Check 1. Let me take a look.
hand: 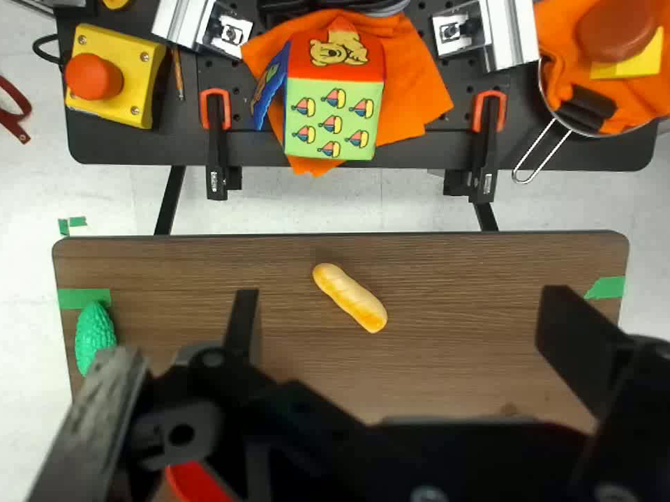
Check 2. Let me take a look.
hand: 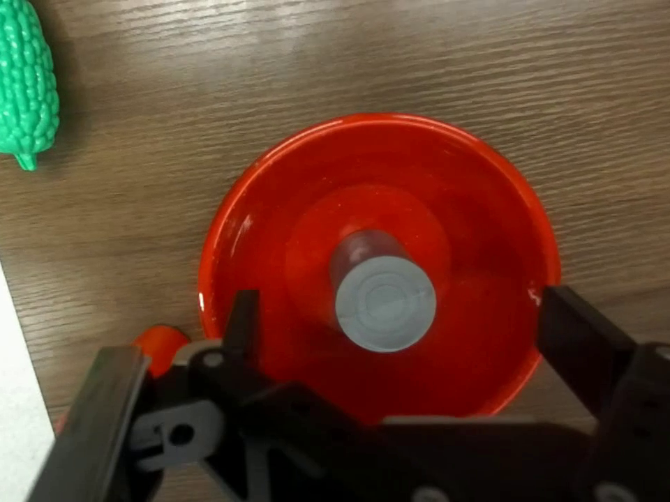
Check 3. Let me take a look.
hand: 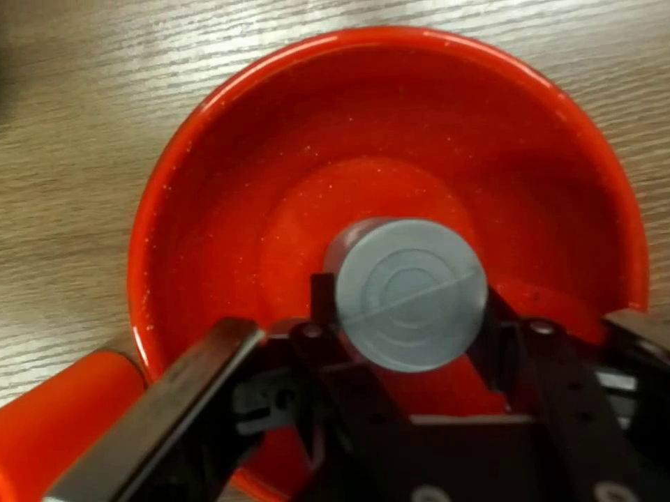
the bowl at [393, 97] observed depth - 18.1 centimetres
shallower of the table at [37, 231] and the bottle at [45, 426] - the bottle
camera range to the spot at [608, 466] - 7.7 centimetres
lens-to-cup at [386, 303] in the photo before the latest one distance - 21.7 centimetres
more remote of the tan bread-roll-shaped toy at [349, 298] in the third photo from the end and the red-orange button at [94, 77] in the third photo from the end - the tan bread-roll-shaped toy
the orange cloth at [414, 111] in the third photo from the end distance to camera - 50.3 centimetres
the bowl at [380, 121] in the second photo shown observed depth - 21.5 centimetres
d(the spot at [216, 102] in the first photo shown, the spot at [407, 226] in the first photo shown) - 79.3 centimetres
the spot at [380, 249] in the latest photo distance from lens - 14.4 centimetres
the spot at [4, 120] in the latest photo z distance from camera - 21.5 centimetres
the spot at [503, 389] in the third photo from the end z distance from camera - 60.4 centimetres
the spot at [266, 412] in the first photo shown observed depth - 8.9 centimetres
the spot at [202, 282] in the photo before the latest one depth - 23.3 centimetres
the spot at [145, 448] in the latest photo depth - 8.5 centimetres
